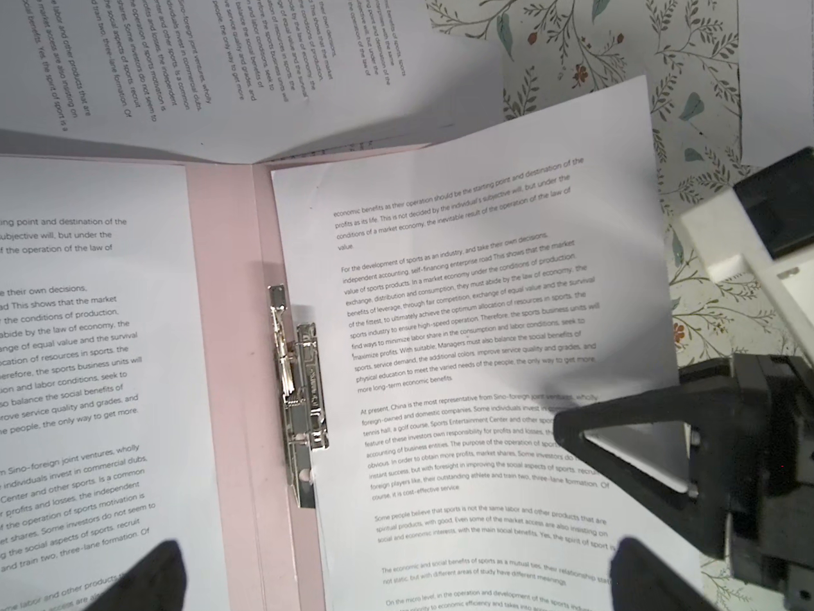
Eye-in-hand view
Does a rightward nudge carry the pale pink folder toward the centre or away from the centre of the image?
Toward the centre.

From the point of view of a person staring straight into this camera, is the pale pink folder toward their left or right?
Right.

